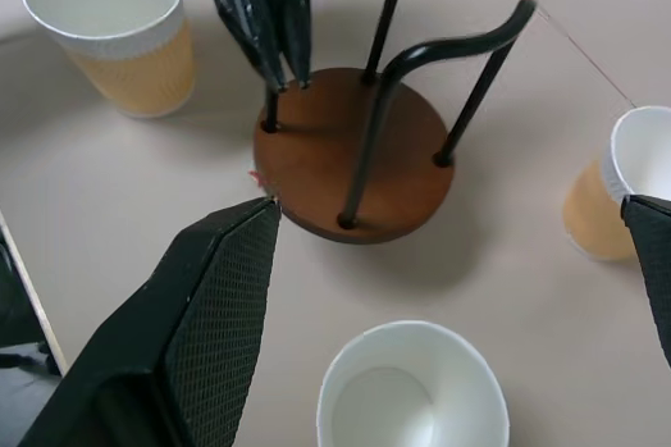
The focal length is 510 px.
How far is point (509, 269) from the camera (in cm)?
31.1
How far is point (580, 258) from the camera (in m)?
0.325
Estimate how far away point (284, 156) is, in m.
0.260
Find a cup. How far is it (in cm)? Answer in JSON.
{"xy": [411, 397], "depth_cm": 26.0}
